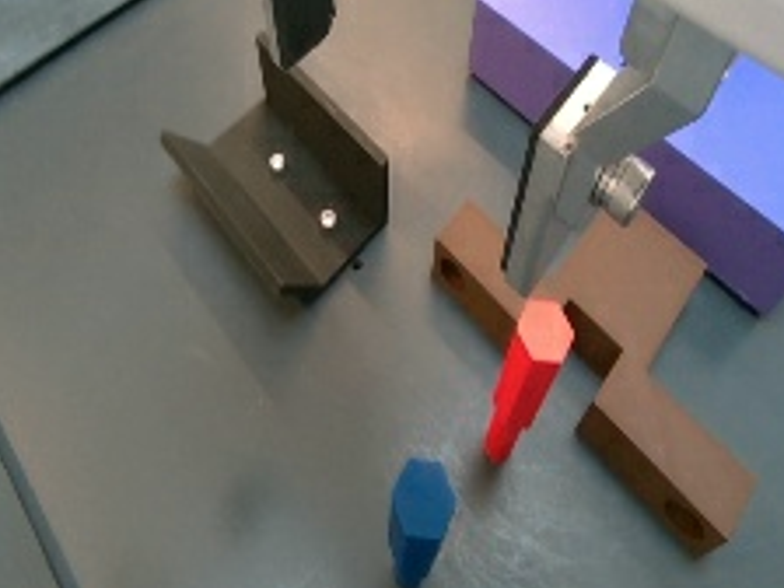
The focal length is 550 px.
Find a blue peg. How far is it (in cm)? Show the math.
Pixel: (425, 519)
Edges: (391, 521), (446, 530)
Apparent span = sqrt((446 - 391)**2 + (530 - 521)**2) = 56 px
Real span ~ 1.9 cm
Depth = focal length * real span / apparent span = 550 * 1.9 / 56 = 18.7 cm
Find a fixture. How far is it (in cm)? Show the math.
Pixel: (288, 187)
Edges: (235, 124), (357, 255)
Apparent span = sqrt((357 - 235)**2 + (255 - 124)**2) = 179 px
Real span ~ 11.9 cm
Depth = focal length * real span / apparent span = 550 * 11.9 / 179 = 36.6 cm
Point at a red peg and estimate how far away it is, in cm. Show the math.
Pixel: (526, 379)
Edges: (501, 374), (548, 389)
Apparent span = sqrt((548 - 501)**2 + (389 - 374)**2) = 49 px
Real span ~ 2.0 cm
Depth = focal length * real span / apparent span = 550 * 2.0 / 49 = 22.4 cm
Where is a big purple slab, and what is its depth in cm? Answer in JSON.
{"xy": [761, 169], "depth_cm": 30.7}
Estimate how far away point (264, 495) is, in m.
0.285
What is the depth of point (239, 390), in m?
0.310
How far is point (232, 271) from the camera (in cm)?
34.4
